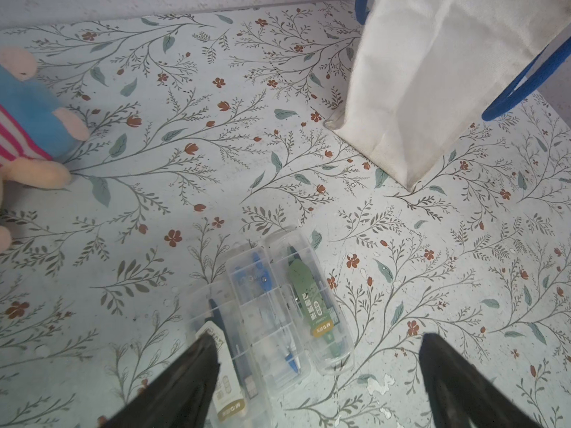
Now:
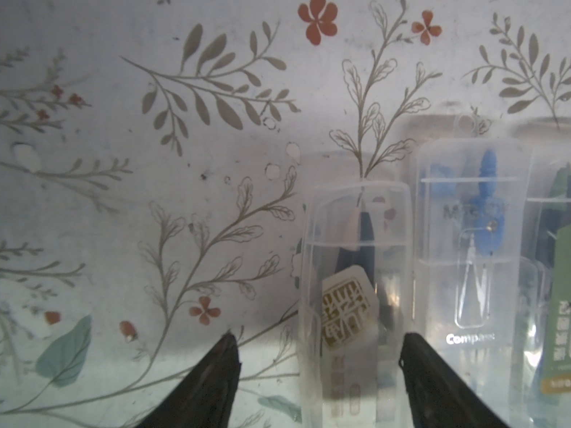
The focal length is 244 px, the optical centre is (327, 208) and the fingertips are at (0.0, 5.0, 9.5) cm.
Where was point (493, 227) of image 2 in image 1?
[266, 278]
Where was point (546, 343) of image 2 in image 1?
[304, 314]
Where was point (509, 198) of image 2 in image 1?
[270, 264]
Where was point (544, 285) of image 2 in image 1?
[293, 291]
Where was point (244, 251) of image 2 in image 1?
[161, 345]
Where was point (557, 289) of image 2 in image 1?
[298, 290]
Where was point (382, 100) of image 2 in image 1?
[208, 253]
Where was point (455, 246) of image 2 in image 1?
[253, 293]
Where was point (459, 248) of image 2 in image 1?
[255, 293]
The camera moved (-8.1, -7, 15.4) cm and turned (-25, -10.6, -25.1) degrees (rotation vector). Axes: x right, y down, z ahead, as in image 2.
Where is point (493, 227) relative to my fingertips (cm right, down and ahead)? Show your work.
Match in image 1: (266, 278)
Lens distortion: small
With the camera's turn undone = (266, 278) rotated by (25, 10.6, 25.1) degrees = (312, 150)
Shift in x = 312 − 493 = -181 px
Pixels from centre = 312 − 327 = -15 px
Depth = (focal length × move right − pixels from centre × move ahead) ÷ shift = (244 × (-8.1) − (-15) × 15.4) ÷ (-181) = (-1976.4 − (-231)) ÷ (-181) = -1745.4 ÷ (-181) = 9.6 cm
Right of the camera = (x − centre x) × depth ÷ focal length = (493 − 327) × 9.6 ÷ 244 = 6.5 cm
Down from the camera = (y − centre y) × depth ÷ focal length = (227 − 208) × 9.6 ÷ 244 = 0.7 cm
Offset = (right, down, depth) − fingertips = (6.5, 0.7, 9.6) − (0.0, 5.0, 9.5) = (6.5, -4.3, 0.1) cm
Between the fingers? no
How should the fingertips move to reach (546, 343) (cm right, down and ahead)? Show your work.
Match in image 1: (304, 314)
Lens distortion: small
With the camera's turn undone = (304, 314) rotated by (25, 10.6, 25.1) degrees = (332, 196)
Shift in x = 332 − 546 = -214 px
Pixels from centre = 332 − 327 = 5 px
Depth = (focal length × move right − pixels from centre × move ahead) ÷ shift = (244 × (-8.1) − 5 × 15.4) ÷ (-214) = (-1976.4 − 77) ÷ (-214) = -2053.4 ÷ (-214) = 9.6 cm
Right of the camera ≈ 8.7 cm
Down from the camera ≈ 5.0 cm
Offset = (right, down, depth) − fingertips = (8.7, 5.0, 9.6) − (0.0, 5.0, 9.5) = (8.7, 0.0, 0.1) cm
Between the fingers? no
